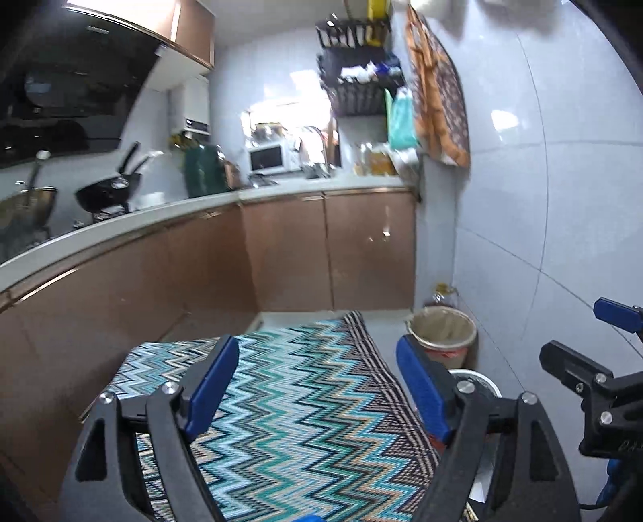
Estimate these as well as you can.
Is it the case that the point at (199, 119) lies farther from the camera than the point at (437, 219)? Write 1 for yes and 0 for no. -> 1
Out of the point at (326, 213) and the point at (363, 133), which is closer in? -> The point at (326, 213) is closer to the camera.
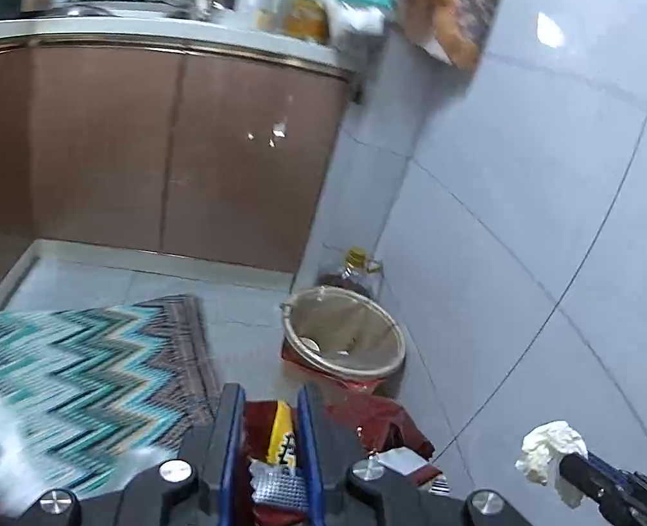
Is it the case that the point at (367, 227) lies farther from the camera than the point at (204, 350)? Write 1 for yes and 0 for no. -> 1
